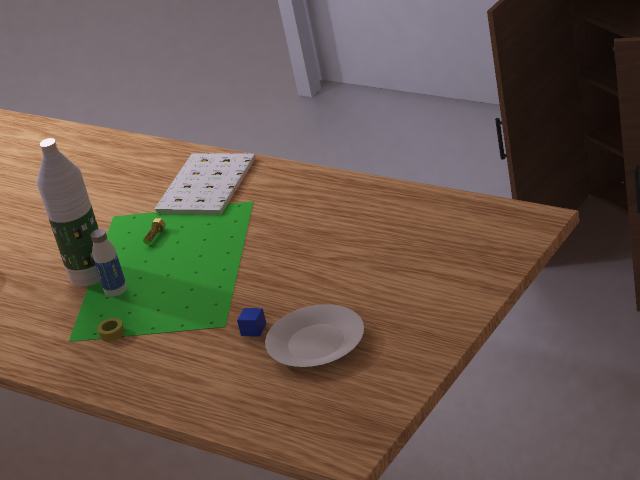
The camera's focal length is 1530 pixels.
**Tell me how far into the scene the plate located at <314, 335> sits, measured from the camera. (Unit: metres) Number only.**
2.78

**Please tell me the depth of the bolt located at <154, 230> as seen from the camera. (Unit: metres) Number only.**
3.16

**Next: the bottle located at <68, 213> or the surface at <282, 432>, which is closer to the camera?**
surface at <282, 432>

**For this image, determine the depth of the surface at <93, 233>. (Unit: metres) Number only.**
2.96

**What's the distance to the surface at <626, 248> from the camera position (metres)? Number only.**
3.93

